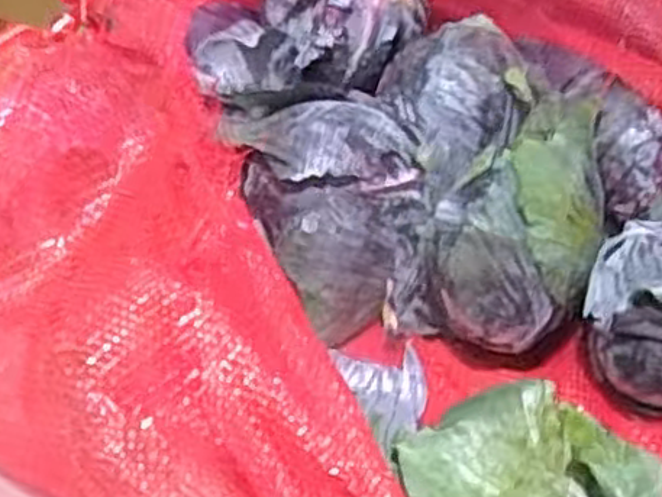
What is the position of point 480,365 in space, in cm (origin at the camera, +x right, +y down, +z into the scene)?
(10.7, 8.4, 69.8)

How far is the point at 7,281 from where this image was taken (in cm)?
65.5

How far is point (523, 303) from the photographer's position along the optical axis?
2.093 ft

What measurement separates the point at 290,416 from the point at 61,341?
153 mm

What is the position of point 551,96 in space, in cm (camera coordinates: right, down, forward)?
(16.5, -11.4, 72.9)

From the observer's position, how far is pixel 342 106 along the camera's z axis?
71.8cm

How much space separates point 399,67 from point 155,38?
0.19m

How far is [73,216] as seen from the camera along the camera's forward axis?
0.69 m

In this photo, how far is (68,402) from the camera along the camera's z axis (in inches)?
22.52

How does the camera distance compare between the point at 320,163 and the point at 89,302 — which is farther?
the point at 320,163

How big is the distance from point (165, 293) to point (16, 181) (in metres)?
0.16

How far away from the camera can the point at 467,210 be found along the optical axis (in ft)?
2.06

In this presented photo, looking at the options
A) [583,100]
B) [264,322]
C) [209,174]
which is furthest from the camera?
[583,100]

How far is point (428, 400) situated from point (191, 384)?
186 mm

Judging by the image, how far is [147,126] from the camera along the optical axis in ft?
2.34

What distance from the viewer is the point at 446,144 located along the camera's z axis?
0.76 metres

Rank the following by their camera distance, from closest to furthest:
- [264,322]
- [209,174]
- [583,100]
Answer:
[264,322] < [209,174] < [583,100]

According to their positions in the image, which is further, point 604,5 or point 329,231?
point 604,5

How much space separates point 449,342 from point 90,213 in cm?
26.9

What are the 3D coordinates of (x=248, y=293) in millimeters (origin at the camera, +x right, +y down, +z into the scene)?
(-48, 26, 574)

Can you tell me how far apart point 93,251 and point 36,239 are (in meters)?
0.06

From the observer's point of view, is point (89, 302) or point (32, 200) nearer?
point (89, 302)

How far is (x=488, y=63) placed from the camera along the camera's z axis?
75.3cm
